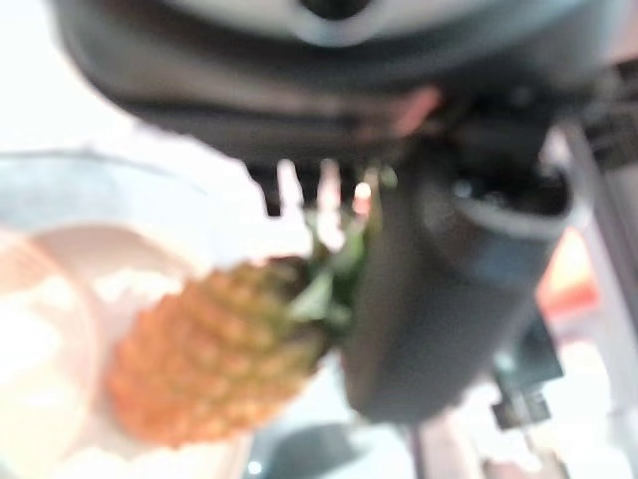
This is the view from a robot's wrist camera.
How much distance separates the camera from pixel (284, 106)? I'd say 5.0 centimeters.
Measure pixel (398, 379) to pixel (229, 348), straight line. Roughly 8.0 centimeters.
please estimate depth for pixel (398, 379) About 8.2 centimeters.
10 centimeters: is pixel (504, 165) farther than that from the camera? no
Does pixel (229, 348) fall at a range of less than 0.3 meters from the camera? yes
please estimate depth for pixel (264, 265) It's roughly 13.3 centimeters from the lens.
